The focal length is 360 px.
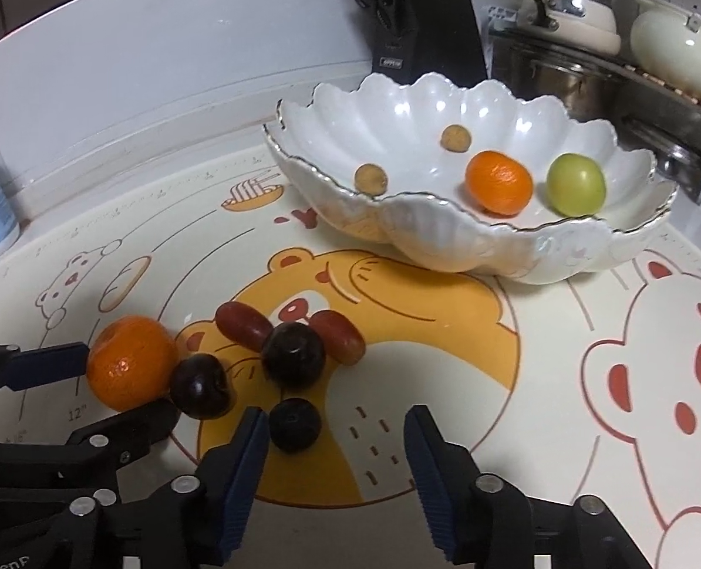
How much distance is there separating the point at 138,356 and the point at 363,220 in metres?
0.114

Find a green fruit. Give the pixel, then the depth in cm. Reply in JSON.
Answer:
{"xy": [576, 183], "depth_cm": 20.8}

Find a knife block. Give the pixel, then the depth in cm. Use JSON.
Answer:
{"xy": [418, 15], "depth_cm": 33.2}

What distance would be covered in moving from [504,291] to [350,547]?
0.152 metres

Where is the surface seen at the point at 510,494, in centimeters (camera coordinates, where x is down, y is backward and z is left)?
(4.6, -6.6, -3.7)

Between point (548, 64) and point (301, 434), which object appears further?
point (548, 64)

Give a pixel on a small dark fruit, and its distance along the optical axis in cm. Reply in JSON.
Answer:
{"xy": [295, 423], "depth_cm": 12.6}

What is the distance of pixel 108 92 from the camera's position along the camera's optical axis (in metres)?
0.319

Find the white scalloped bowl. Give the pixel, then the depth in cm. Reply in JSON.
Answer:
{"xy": [447, 250], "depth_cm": 14.7}

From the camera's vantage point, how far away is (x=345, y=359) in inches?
6.09

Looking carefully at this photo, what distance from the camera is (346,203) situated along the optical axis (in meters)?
0.158

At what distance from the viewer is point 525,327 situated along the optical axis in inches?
6.75

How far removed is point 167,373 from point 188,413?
0.77 inches

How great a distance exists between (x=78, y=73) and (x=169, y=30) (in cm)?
11.9

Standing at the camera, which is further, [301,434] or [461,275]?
[461,275]

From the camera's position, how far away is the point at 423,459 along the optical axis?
8.9 cm

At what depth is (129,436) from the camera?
10.3cm

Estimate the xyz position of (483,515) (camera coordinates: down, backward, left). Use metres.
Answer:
(0.049, -0.063, -0.030)

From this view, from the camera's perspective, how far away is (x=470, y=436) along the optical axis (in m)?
0.131

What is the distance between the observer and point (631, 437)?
4.69 inches

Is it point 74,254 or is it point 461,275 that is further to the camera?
point 74,254

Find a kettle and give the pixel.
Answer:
(676, 48)
